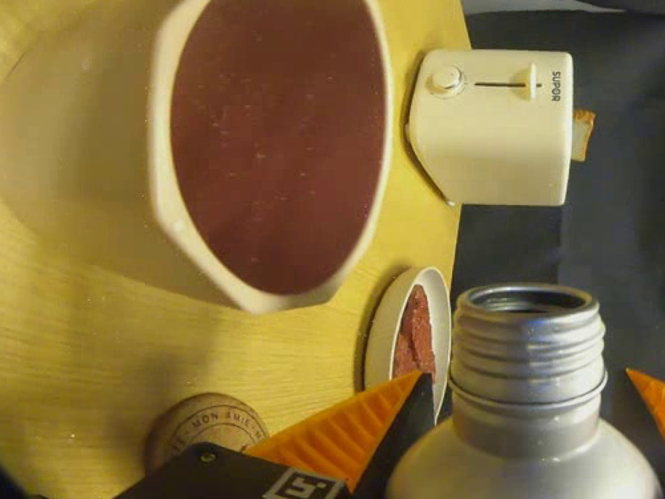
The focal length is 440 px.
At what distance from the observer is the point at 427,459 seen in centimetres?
8.9

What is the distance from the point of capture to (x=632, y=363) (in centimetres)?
54.2

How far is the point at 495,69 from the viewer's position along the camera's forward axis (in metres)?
0.355

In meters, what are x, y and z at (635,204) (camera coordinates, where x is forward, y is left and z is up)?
(0.597, -0.499, 0.082)

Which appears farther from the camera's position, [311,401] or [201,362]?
[311,401]

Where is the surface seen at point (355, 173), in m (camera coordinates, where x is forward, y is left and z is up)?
(0.125, -0.006, 0.025)

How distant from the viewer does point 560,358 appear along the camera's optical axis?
0.235 feet

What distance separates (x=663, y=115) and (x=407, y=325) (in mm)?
699

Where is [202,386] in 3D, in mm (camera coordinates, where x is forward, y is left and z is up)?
(195, 68, -73)

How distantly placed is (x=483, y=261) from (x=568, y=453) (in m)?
0.632

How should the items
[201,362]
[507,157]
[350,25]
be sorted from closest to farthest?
[350,25], [201,362], [507,157]

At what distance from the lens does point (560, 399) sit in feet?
0.235

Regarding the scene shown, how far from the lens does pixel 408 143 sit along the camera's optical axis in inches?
16.79

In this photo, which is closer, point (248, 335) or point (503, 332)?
point (503, 332)

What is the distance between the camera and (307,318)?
285mm

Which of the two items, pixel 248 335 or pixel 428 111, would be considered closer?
pixel 248 335

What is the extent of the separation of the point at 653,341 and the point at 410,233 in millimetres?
453

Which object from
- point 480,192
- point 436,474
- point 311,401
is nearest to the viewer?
point 436,474

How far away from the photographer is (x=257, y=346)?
237mm

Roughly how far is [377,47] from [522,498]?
0.136 metres

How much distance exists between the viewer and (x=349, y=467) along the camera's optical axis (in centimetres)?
9.2

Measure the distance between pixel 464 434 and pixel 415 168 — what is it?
1.354 feet

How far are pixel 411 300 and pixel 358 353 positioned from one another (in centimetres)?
8.2
